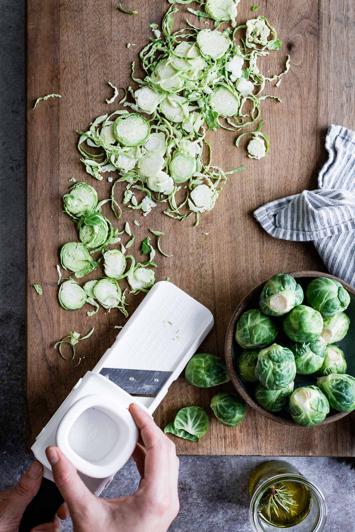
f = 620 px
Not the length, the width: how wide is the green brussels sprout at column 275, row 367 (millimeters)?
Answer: Maybe 36 millimeters.
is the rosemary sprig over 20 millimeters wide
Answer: Yes
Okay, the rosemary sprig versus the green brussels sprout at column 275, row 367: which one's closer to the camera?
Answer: The nearer one is the green brussels sprout.
